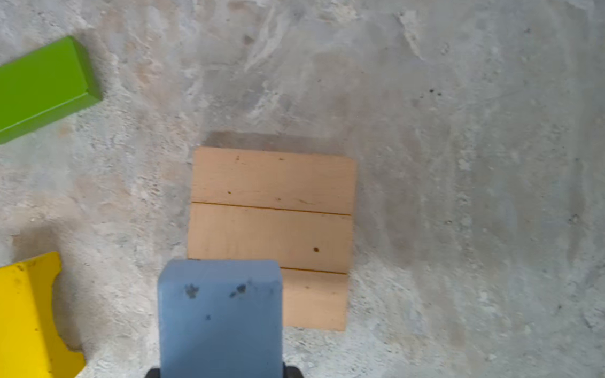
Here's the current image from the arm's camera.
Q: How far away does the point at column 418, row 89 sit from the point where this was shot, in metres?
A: Around 0.19 metres
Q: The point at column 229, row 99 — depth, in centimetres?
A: Around 18 centimetres
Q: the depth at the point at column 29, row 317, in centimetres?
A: Around 14 centimetres
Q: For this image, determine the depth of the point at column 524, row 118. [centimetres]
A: Around 20 centimetres
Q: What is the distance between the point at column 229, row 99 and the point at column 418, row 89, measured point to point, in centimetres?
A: Around 9 centimetres
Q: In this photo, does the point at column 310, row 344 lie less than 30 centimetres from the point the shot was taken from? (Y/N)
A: Y
